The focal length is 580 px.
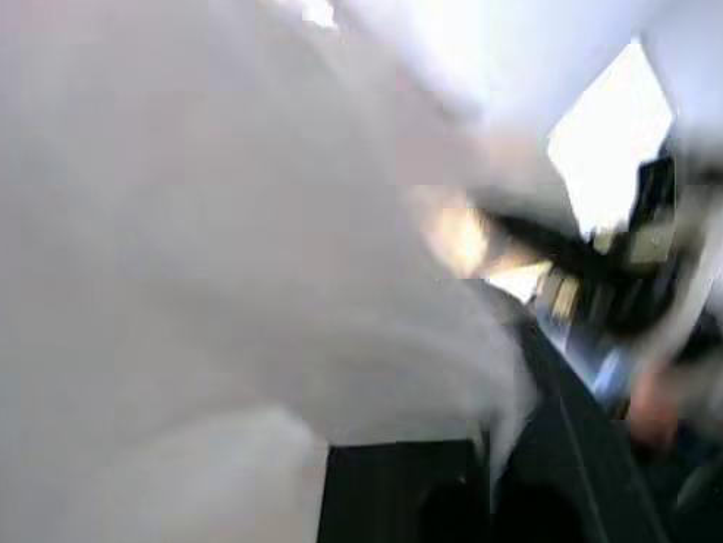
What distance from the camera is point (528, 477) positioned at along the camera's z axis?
6.1cm

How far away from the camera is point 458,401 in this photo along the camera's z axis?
0.212ft

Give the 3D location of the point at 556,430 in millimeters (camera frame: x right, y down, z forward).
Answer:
(21, 17, 62)

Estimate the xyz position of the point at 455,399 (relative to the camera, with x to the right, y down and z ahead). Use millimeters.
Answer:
(11, 14, 65)

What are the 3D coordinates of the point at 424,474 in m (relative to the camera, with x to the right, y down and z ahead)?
(0.007, 0.021, 0.060)

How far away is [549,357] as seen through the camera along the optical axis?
0.065 metres

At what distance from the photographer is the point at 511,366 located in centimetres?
6.4

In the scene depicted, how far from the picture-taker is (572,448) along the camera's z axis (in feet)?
0.198

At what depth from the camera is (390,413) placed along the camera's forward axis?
65mm

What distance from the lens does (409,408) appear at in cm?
6.5

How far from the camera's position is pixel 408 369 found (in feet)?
0.222

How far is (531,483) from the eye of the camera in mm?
60
